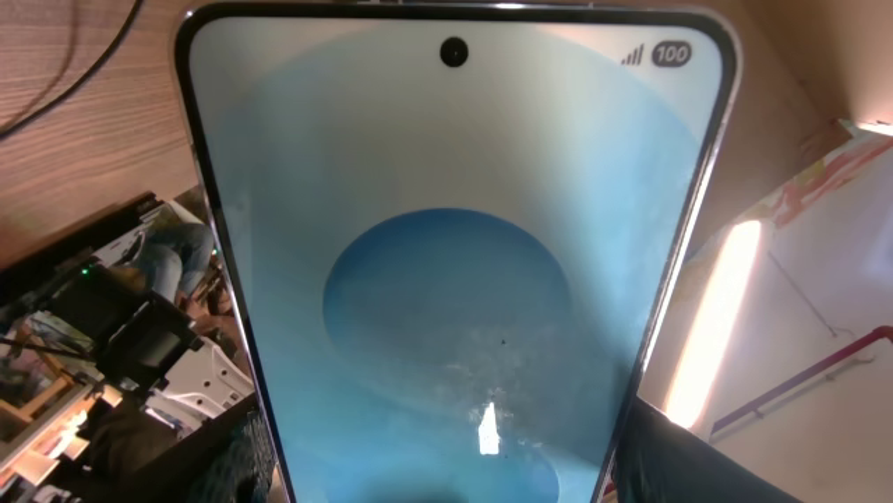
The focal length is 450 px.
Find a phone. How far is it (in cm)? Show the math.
Position in the image: (454, 152)
Endpoints: (222, 251), (680, 254)
Size in the image = √((680 - 222)² + (254 - 251)²) = 458 px
Real size ≈ 7.1 cm
Distance from the camera = focal length · real size / size in the image = 450 · 7.1 / 458 = 7.0 cm
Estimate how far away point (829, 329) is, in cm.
207.9
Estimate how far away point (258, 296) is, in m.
0.074
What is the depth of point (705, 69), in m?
0.057
